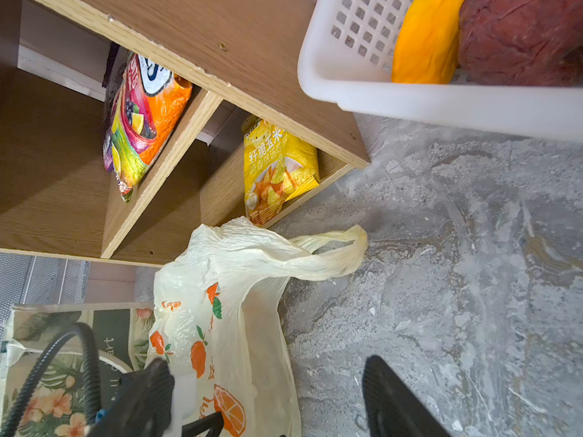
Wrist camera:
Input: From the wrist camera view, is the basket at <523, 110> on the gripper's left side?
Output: no
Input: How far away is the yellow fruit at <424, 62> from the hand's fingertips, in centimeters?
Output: 22.2 cm in a straight line.
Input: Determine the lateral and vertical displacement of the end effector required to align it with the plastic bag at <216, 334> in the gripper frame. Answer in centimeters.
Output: Go 4.8 cm left and 16.4 cm down.
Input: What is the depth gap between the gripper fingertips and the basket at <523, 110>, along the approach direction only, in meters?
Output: Around 0.052 m forward.
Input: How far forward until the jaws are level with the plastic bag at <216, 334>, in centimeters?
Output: Approximately 15.8 cm.
